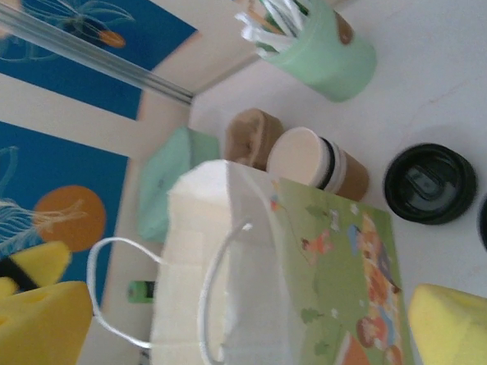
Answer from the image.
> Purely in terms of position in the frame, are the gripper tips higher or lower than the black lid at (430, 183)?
Lower
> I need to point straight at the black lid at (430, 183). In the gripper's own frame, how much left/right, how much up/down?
Right: 20.6 centimetres; down: 9.2 centimetres
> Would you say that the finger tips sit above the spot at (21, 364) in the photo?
Yes
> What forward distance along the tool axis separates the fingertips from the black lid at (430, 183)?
25.8 centimetres
